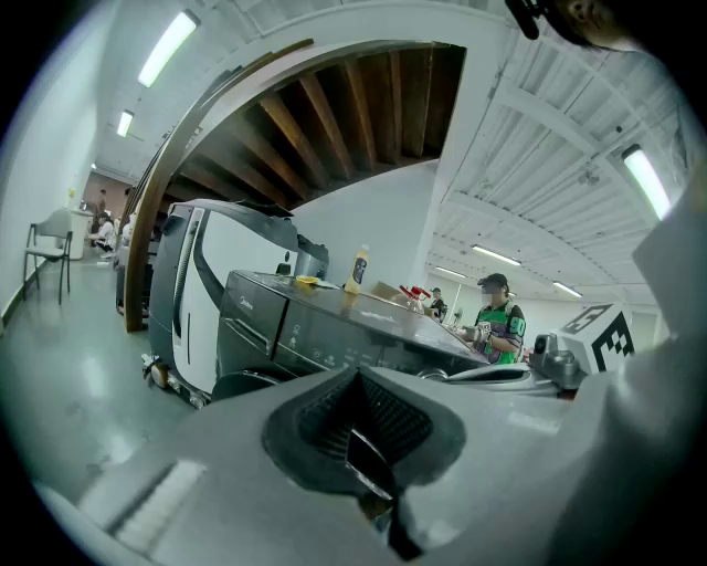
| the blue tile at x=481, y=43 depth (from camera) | not in this picture |
| the surface at x=389, y=238 or the surface at x=487, y=252 in front | the surface at x=389, y=238 |
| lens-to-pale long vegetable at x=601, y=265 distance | pale long vegetable not visible |
| dark curve in frame | yes |
| true distance the surface at x=230, y=236 to the surface at x=381, y=327 | 0.61 meters |
